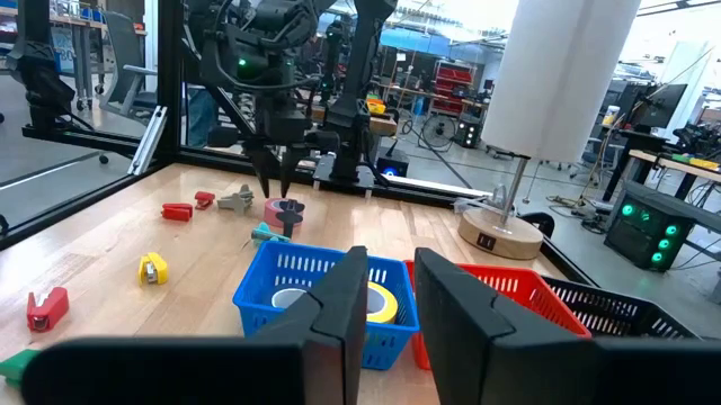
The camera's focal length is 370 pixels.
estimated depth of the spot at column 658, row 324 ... 41.5 cm
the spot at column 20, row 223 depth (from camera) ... 42.3 cm
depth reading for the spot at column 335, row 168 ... 75.7 cm
